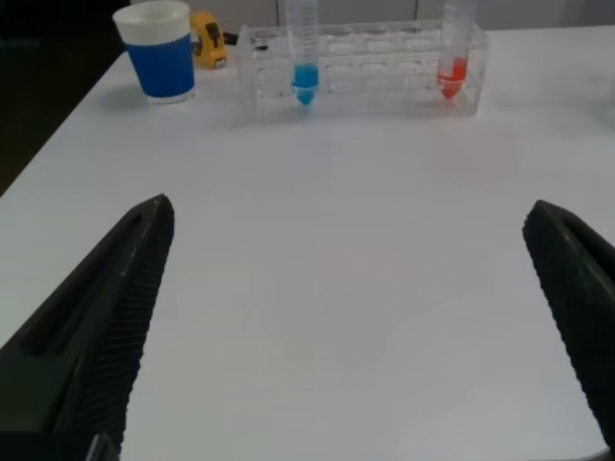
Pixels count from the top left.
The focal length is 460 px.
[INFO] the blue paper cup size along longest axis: 10.6 cm.
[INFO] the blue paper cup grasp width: 6.3 cm.
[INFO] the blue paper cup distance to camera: 45.0 cm.
